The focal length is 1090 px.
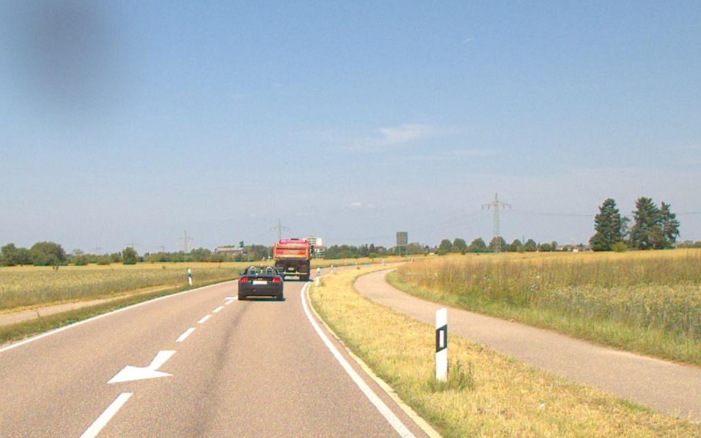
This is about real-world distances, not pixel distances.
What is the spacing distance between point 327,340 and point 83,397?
31.4ft

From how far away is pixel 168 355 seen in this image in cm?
1723

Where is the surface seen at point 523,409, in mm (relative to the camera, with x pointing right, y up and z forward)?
(1723, -1825, 11042)

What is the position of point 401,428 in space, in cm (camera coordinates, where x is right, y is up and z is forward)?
(48, -186, 1020)

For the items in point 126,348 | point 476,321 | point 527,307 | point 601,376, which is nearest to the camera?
point 601,376

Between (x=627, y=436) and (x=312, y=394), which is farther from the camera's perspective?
(x=312, y=394)

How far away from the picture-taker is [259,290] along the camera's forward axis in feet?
135

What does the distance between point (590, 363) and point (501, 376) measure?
4.55 m

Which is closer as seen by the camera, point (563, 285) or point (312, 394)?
point (312, 394)

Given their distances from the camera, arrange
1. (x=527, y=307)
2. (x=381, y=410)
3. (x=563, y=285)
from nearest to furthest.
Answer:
(x=381, y=410), (x=527, y=307), (x=563, y=285)

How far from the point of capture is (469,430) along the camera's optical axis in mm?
9627

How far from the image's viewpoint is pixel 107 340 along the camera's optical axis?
20115mm

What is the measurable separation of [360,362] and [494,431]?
727 cm

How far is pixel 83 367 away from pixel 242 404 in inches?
176

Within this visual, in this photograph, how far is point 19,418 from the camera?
10257 millimetres

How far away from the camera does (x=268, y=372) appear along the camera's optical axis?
14.9 meters

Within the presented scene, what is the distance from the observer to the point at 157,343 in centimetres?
1948

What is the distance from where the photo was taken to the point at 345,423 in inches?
411

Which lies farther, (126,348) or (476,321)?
(476,321)

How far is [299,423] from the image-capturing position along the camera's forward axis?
10.3 metres

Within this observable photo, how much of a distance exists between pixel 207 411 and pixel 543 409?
3392mm

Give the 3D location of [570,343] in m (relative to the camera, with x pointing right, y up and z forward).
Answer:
(4.53, -2.47, 23.01)

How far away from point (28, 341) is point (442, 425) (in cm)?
1147
